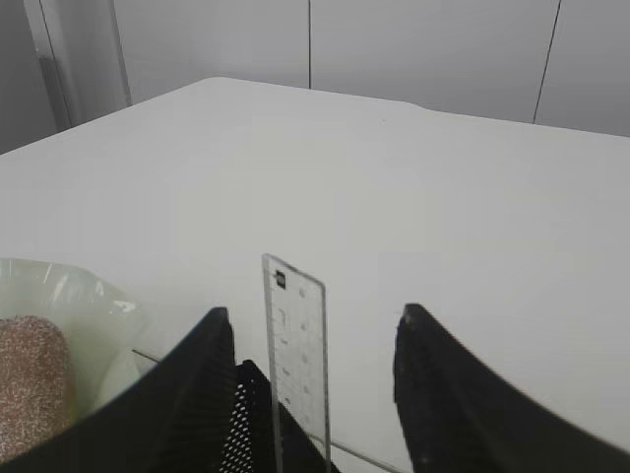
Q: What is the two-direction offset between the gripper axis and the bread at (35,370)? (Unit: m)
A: 0.131 to the left, 0.089 down
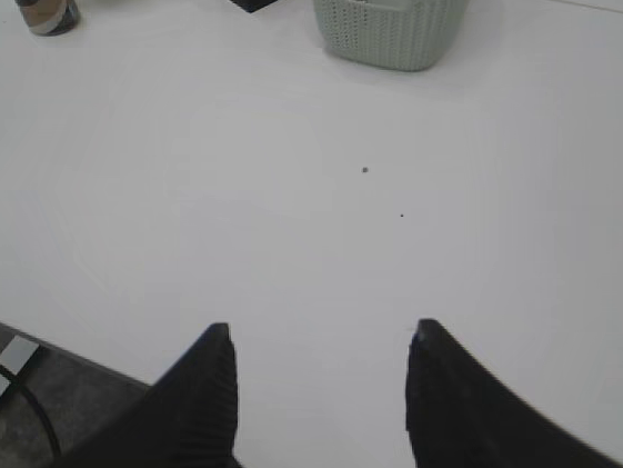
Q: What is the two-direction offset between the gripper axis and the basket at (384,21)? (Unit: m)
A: 0.069 to the right, 0.032 up
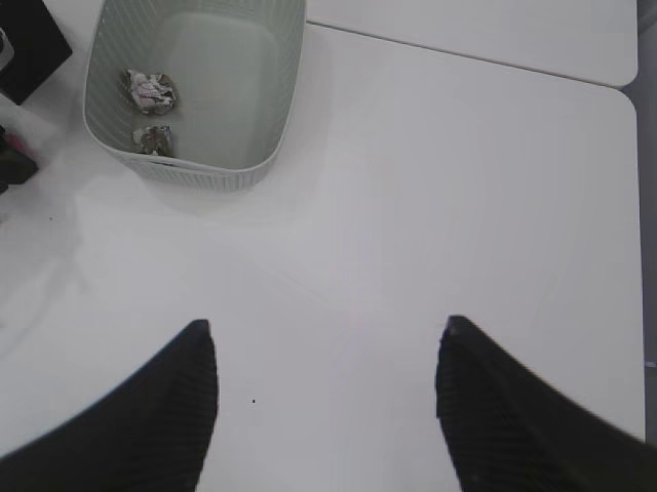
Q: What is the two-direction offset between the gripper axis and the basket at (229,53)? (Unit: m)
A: 0.087 to the left, 0.022 up
